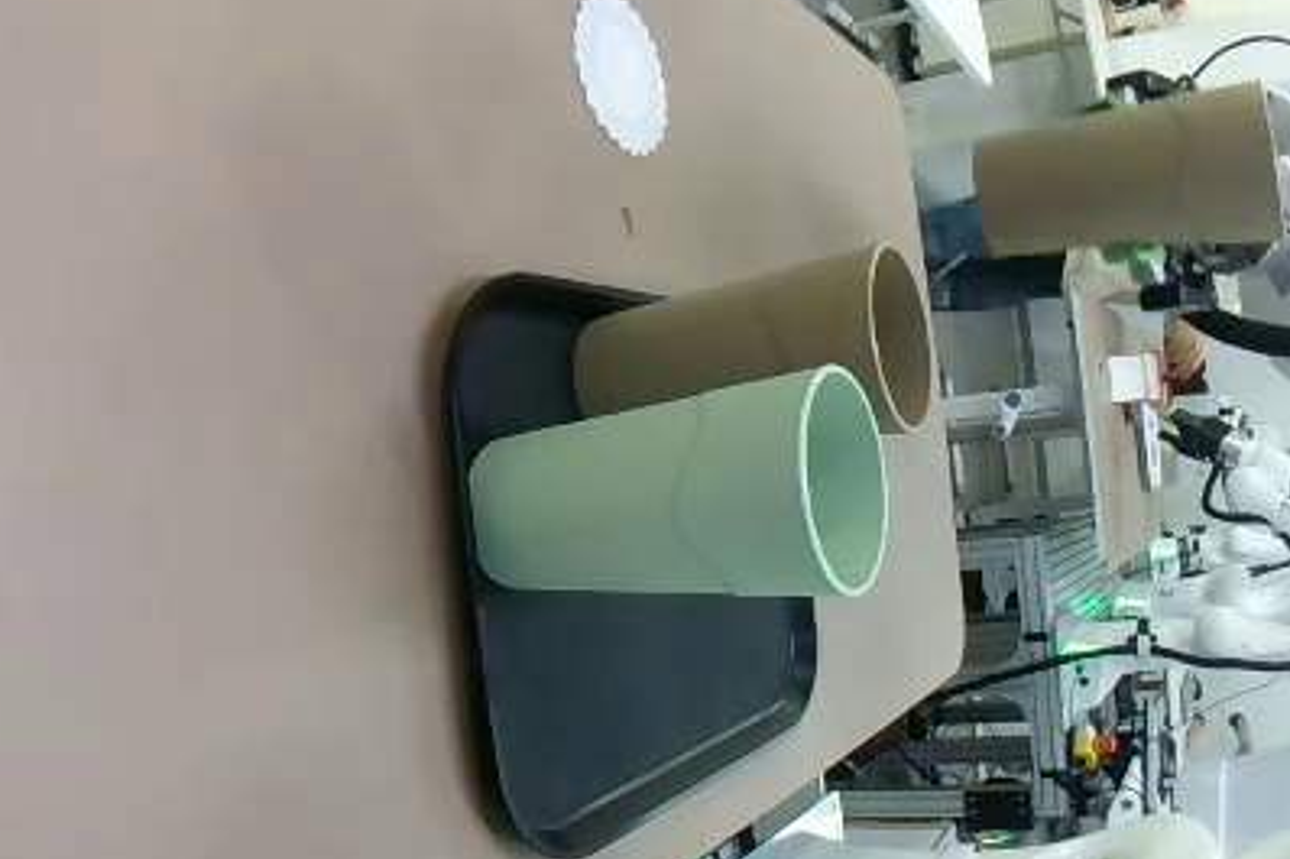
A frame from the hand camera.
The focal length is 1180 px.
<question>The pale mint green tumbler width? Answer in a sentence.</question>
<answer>The width across the pale mint green tumbler works out to 0.072 m.</answer>
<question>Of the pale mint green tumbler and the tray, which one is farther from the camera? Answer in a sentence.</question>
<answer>Out of the tray and the pale mint green tumbler, the one further from the camera is the tray.</answer>
